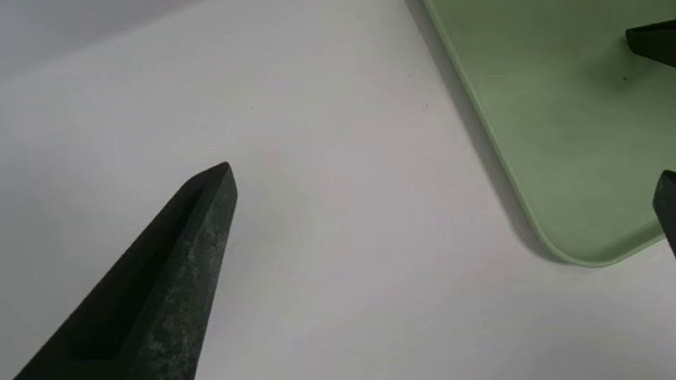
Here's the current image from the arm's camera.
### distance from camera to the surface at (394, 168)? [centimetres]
about 30.2 centimetres

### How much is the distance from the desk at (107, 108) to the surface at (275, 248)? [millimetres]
about 115 millimetres

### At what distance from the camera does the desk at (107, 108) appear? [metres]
about 0.311 metres

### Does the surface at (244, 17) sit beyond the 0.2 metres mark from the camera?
yes

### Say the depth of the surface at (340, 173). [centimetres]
about 30.3 centimetres

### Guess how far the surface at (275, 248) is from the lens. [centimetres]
about 29.9 centimetres

